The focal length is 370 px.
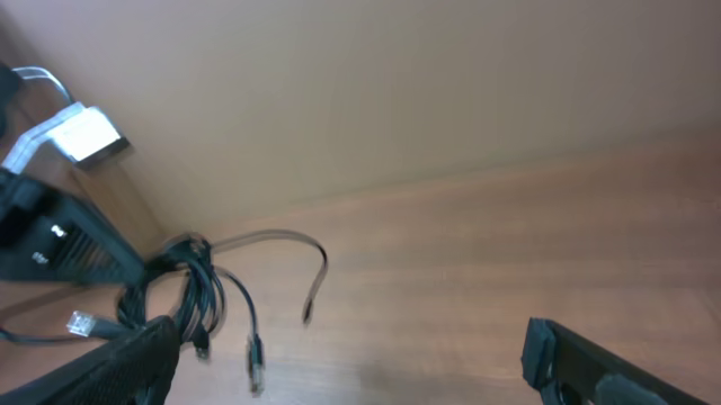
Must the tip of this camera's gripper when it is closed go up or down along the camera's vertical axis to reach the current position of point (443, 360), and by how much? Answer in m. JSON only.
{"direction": "down", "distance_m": 0.106}

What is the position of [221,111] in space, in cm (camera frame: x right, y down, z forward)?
(-28.3, -18.8, 76.2)

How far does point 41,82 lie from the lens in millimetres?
863

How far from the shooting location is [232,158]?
820mm

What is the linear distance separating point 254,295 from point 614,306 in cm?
44.4

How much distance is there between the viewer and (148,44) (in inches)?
29.18

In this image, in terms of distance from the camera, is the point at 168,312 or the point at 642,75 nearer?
the point at 642,75

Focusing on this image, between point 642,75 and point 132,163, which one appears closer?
point 642,75

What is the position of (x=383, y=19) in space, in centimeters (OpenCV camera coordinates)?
(4.1, -28.0, 55.8)

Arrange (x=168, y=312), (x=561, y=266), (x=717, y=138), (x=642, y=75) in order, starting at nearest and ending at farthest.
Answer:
(x=561, y=266) → (x=717, y=138) → (x=642, y=75) → (x=168, y=312)

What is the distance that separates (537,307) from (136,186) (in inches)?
40.41

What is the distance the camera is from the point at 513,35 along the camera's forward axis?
0.51 m

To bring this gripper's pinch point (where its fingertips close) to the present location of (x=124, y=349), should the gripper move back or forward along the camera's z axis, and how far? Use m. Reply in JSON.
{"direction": "back", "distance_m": 0.022}

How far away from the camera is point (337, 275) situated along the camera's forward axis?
50.4cm

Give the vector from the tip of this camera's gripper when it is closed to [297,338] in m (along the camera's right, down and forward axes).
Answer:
(-0.068, 0.124, 0.329)

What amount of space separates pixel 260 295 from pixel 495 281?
0.33 meters

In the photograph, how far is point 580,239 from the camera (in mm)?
386

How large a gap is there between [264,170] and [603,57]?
2.081 feet

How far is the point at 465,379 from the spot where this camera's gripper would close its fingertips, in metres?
0.25

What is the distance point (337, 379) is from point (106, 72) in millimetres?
860

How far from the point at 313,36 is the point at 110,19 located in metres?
0.46

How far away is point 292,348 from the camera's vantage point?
412mm

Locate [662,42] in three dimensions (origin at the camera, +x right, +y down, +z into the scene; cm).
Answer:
(38.3, -20.0, 45.2)

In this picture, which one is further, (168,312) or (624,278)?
(168,312)

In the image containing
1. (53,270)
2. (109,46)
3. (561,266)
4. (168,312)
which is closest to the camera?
(53,270)

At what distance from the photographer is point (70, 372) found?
0.207 ft

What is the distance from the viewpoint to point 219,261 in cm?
70.4
